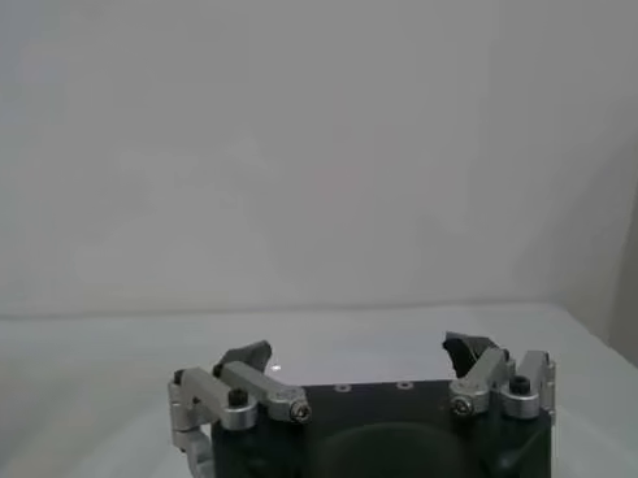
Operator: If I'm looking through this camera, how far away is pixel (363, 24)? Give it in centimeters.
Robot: 45.3 centimeters, roughly.
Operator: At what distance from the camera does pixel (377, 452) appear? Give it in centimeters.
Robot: That's 12.5 centimeters.
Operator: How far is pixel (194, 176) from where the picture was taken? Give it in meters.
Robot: The camera is 0.509 meters from pixel (194, 176).
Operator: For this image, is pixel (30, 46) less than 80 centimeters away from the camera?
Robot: Yes.
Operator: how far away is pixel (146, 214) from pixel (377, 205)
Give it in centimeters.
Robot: The distance is about 27.9 centimeters.
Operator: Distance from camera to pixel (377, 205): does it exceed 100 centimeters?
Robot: No.
